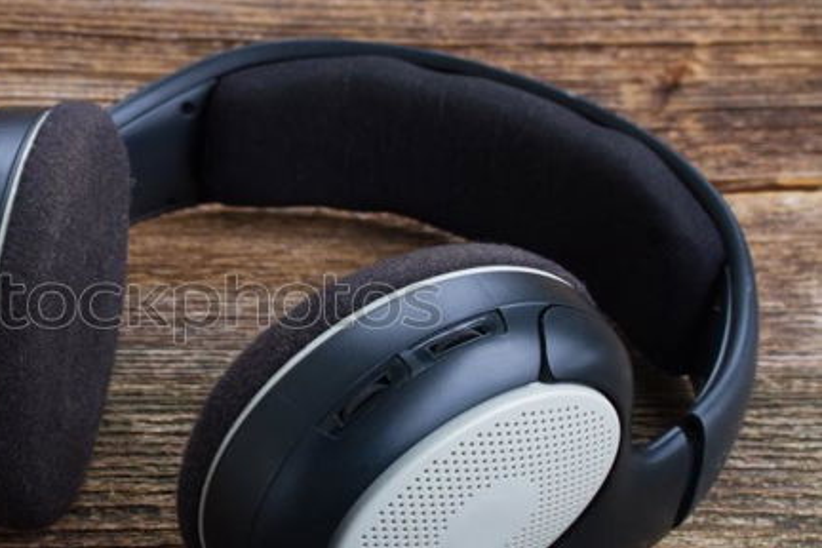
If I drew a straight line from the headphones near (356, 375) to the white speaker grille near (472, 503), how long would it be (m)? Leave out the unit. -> 0.036
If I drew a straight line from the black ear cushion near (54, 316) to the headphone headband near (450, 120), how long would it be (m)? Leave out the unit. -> 0.143
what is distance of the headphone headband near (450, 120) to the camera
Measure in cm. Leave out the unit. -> 64.7
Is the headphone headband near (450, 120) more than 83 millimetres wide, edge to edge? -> Nope
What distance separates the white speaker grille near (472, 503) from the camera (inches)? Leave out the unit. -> 20.4
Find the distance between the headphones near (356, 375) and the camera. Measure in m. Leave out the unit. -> 0.508
